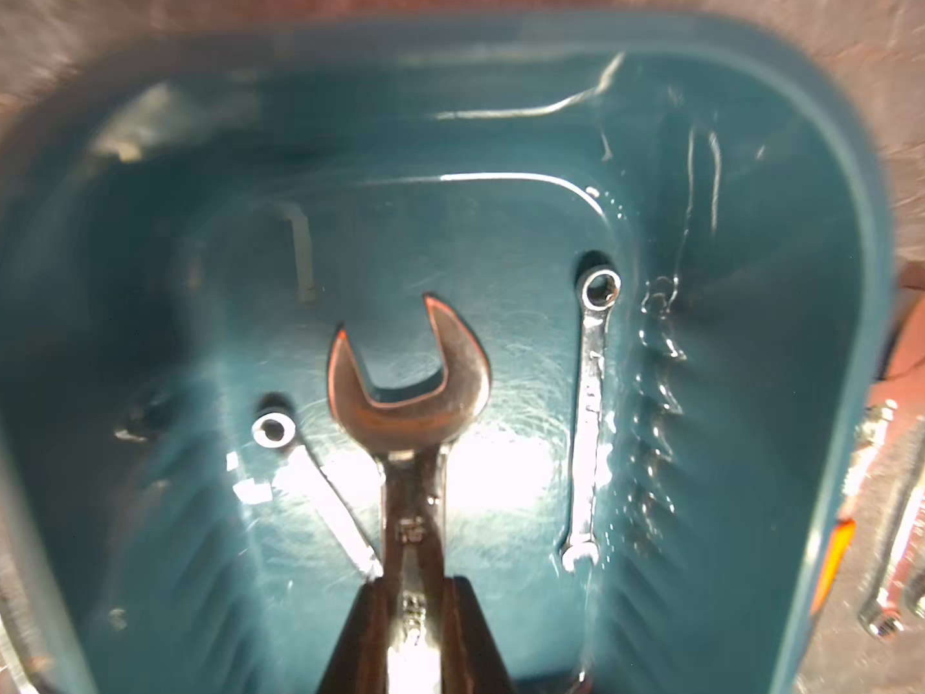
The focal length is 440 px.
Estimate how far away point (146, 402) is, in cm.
11.1
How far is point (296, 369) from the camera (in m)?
0.139
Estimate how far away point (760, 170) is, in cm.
8.5
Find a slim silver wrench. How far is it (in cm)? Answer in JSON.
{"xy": [602, 281], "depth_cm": 13.7}
